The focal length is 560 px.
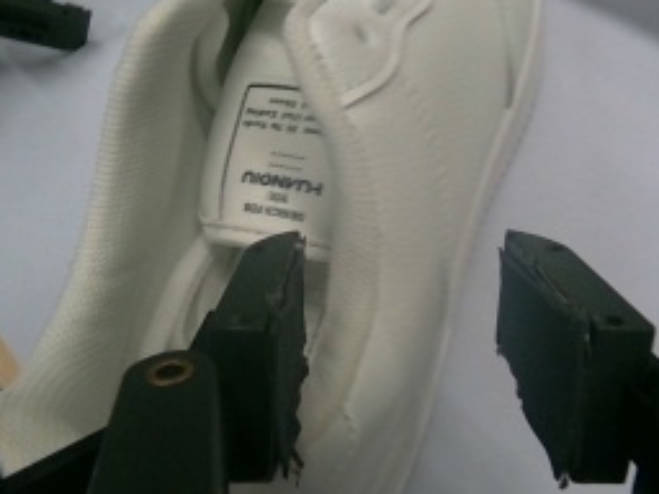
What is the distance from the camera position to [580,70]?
211 millimetres

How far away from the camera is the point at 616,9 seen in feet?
0.711

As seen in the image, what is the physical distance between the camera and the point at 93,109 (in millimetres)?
263

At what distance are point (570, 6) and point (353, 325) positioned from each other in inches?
7.04

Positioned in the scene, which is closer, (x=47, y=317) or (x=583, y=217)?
(x=583, y=217)

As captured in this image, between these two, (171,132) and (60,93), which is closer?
(171,132)

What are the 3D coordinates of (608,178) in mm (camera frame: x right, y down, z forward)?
(99, -24, 193)

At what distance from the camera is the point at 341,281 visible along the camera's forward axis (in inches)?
4.85

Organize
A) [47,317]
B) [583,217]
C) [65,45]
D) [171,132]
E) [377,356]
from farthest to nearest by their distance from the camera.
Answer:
[65,45] → [47,317] → [583,217] → [171,132] → [377,356]

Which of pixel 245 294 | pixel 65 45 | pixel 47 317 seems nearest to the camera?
pixel 245 294

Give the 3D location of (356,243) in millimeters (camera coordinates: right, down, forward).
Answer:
(6, -1, 122)

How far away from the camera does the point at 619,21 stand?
0.214 meters

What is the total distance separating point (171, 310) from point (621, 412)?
0.111 metres

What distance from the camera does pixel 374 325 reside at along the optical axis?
4.84 inches

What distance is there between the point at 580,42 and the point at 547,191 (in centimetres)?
6.7

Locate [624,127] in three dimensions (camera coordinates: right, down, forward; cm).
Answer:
(10.7, -4.4, 19.8)

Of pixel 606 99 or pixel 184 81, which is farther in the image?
pixel 606 99

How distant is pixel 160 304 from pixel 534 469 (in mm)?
119

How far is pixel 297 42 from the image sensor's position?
0.408 ft

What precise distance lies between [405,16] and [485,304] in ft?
0.323

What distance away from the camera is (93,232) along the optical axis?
13.3 centimetres

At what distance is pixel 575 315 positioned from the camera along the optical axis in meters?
0.074

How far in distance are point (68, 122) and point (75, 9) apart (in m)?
0.053
